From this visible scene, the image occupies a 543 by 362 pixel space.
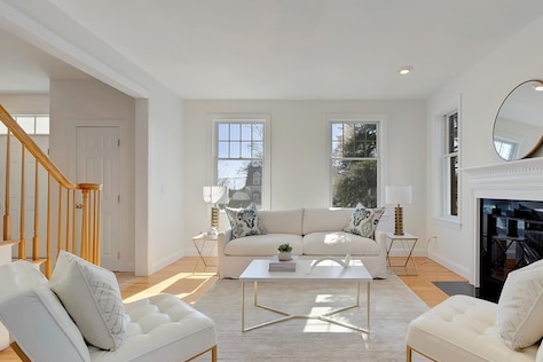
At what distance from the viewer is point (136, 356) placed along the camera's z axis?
1580 mm

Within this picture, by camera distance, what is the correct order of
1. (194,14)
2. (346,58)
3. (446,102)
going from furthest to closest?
(446,102) → (346,58) → (194,14)

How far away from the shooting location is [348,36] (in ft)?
10.8

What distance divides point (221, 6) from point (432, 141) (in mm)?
3866

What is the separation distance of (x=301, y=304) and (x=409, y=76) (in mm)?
3167

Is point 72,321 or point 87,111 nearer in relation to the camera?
point 72,321

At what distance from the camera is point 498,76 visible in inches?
134

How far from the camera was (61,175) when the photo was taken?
3.31 m

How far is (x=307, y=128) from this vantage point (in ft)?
18.7

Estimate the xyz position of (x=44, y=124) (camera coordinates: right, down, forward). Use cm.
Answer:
(-355, -88, 582)

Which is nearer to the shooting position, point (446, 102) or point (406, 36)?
point (406, 36)

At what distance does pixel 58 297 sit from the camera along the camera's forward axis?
63.2 inches

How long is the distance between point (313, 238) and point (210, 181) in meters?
2.20

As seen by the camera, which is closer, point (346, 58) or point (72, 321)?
point (72, 321)

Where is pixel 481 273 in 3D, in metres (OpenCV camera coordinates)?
(2.34, 1.02, 3.57)

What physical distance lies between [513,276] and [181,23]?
3.17 meters

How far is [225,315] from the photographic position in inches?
123

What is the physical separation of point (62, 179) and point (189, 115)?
286cm

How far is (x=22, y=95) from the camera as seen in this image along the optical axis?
19.0 ft

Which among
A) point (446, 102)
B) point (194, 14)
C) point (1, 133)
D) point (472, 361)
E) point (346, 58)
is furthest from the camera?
point (1, 133)

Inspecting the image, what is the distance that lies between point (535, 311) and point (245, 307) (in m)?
2.47

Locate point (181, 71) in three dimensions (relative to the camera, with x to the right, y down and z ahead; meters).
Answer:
(-1.12, -1.38, 4.51)

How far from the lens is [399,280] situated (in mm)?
4091
